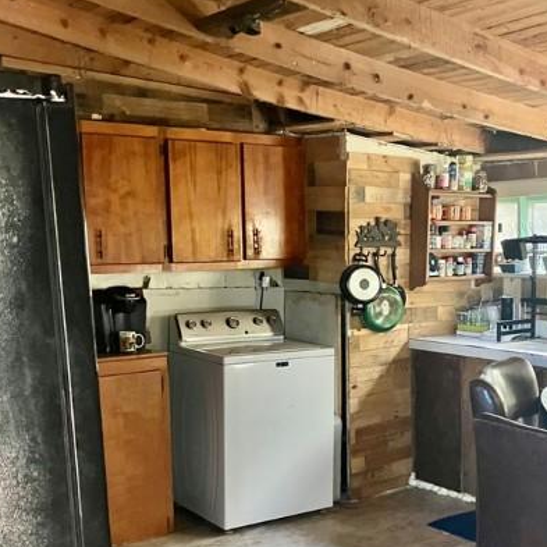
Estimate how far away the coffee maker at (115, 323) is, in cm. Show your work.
Opposite edges: (119, 285), (119, 354)
Actual size ≈ 35.9 cm
Size in pixels = 354 − 285 = 69 px
Focal length ≈ 810 px
Distance from the camera = focal length × actual size ÷ size in pixels = 810 × 35.9 ÷ 69 = 421.4 cm
